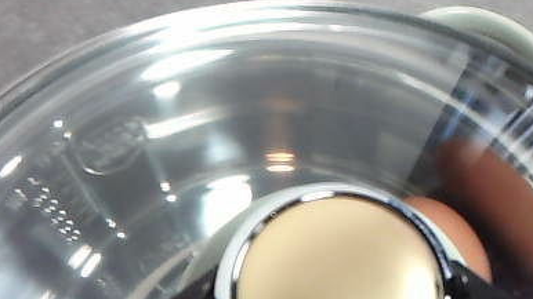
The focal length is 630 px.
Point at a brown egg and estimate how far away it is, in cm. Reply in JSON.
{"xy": [468, 240], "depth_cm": 25.6}
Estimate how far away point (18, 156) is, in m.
0.22
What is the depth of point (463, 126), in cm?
24.0
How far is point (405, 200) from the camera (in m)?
0.27
